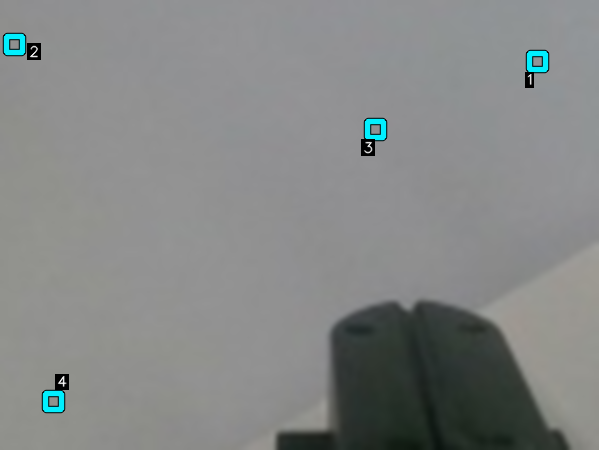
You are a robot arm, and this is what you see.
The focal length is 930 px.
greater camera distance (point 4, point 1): point 1
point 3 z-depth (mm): 197
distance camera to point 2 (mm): 217
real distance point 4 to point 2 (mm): 91
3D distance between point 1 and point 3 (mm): 39
